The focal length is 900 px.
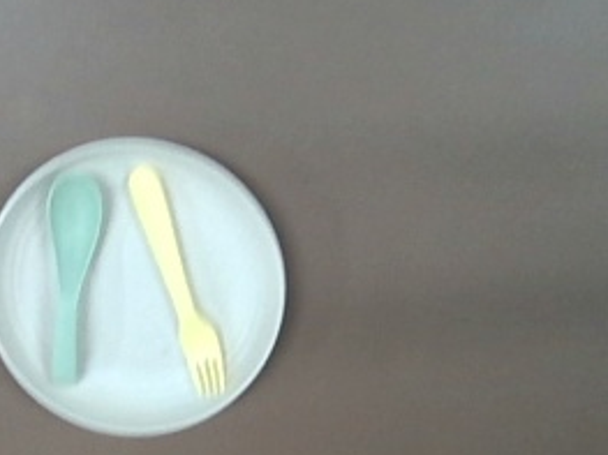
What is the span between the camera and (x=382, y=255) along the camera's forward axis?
2.008 ft

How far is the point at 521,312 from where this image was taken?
0.629 meters

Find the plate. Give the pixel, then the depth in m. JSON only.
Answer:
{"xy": [135, 391], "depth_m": 0.609}

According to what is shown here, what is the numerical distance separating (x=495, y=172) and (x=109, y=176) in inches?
9.79

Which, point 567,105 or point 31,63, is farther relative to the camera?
point 567,105

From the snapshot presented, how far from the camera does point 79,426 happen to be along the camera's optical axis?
24.06 inches

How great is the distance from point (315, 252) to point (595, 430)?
0.768ft

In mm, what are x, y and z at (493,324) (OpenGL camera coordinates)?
(125, -67, -628)

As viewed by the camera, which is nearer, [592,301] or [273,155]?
[273,155]

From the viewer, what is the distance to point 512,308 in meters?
0.628

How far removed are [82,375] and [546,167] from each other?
0.335 metres

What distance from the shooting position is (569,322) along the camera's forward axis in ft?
2.078

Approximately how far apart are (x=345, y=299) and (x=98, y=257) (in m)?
0.169

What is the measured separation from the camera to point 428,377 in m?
0.631

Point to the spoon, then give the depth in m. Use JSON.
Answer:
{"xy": [72, 239], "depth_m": 0.582}

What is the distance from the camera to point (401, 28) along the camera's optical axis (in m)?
0.588

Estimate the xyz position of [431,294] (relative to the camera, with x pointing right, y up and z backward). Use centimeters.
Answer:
(8.3, -4.6, -62.0)

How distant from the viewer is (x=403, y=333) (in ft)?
2.045

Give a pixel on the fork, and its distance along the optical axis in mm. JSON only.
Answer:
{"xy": [174, 282], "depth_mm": 596}
